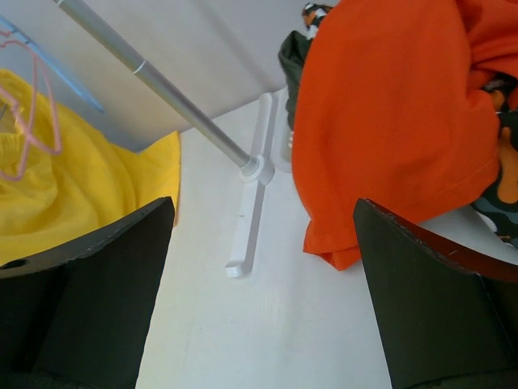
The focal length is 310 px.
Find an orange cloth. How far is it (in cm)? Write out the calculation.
Location: (396, 125)
Endpoints: (295, 134), (497, 134)
Span in pixels = 497 - 295 = 202 px
Real span ~ 16.5 cm
Distance = focal length * real span / span in pixels = 310 * 16.5 / 202 = 25.3 cm
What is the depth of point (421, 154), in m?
0.258
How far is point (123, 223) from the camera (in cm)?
10.7
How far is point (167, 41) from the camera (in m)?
0.564
